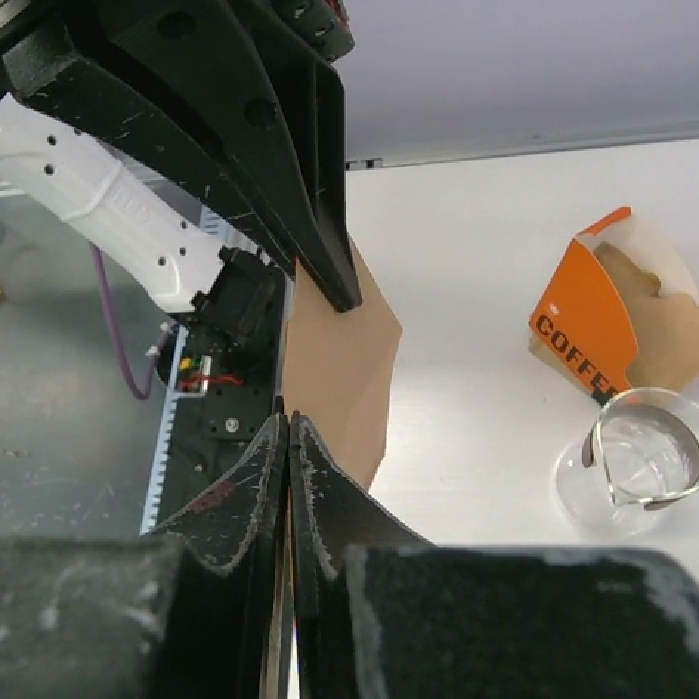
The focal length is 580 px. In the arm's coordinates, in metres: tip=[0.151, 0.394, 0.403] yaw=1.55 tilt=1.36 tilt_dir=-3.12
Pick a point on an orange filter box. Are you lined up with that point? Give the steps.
Orange filter box: at (621, 322)
Going straight down, the gripper lands at: (386, 581)
Offset right in the picture ≈ 0.196 m
Offset up in the picture ≈ 0.167 m
Picture right, in the arm's axes = (cos(yaw), sin(yaw)) = (cos(1.55), sin(1.55)) = (0.021, 1.000)
Picture up, in the arm's axes = (-sin(yaw), cos(yaw)) = (-1.000, 0.021)
Move = offset right · picture right + offset up · picture up = 0.196 · (0.021, 1.000) + 0.167 · (-1.000, 0.021) = (-0.163, 0.200) m
Target = tip + move = (0.151, 0.394) + (-0.163, 0.200) = (-0.012, 0.594) m
Distance to move = √((-0.163)² + 0.200²) = 0.258 m
Lined up (within 0.02 m)? 0.258 ≥ 0.02, so no
